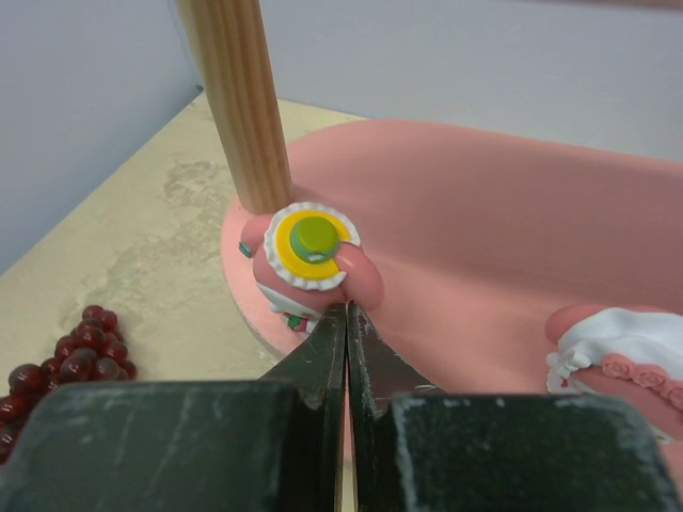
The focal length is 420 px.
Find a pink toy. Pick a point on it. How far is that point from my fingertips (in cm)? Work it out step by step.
Where the fingertips would meet: pixel (346, 313), depth ≈ 14.9 cm
Pink toy: pixel (312, 264), depth ≈ 14.0 cm
Ahead = object depth - fingertip depth = 14.0 - 14.9 = -0.9 cm
Right of the fingertips ≈ -1.1 cm
Down from the fingertips ≈ -1.7 cm
Straight-line distance = √(ahead² + right² + down²) = √((-0.9)² + (-1.1)² + (-1.7)²) = 2.2 cm
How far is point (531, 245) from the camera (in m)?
0.20
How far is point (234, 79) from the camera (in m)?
0.17
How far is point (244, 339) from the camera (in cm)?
39.4
